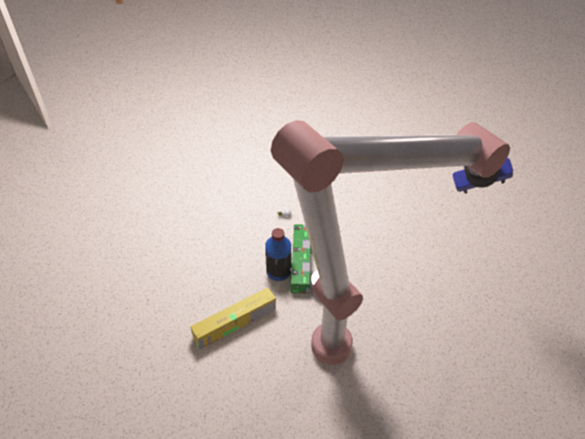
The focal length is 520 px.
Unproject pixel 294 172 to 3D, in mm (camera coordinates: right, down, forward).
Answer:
(3, -61, 674)

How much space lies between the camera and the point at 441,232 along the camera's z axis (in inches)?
54.97

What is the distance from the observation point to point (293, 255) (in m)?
1.287

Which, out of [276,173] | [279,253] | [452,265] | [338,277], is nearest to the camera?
[338,277]

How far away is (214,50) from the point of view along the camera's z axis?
2070mm

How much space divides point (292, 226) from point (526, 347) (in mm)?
648

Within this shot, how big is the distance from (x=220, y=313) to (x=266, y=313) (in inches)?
4.34

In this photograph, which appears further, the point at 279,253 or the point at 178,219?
the point at 178,219

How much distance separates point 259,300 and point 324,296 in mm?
242

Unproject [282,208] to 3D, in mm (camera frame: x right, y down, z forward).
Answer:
(-26, -32, 1457)

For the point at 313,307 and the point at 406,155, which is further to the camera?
the point at 313,307

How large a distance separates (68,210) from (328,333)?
82.2cm

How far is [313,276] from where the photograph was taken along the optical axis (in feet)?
4.085

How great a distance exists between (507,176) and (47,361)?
40.45 inches

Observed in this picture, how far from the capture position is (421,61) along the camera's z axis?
203.9 cm

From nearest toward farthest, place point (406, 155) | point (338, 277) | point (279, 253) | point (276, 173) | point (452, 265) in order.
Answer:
point (406, 155)
point (338, 277)
point (279, 253)
point (452, 265)
point (276, 173)

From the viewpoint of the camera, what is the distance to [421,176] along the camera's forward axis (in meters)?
1.559

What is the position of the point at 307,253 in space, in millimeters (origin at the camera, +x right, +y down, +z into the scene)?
(38, 85, 1292)

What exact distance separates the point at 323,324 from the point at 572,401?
549 mm

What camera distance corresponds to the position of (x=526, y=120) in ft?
5.806

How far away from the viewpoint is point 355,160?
71.6 cm

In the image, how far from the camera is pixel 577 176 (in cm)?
156.7

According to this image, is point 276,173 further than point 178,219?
Yes
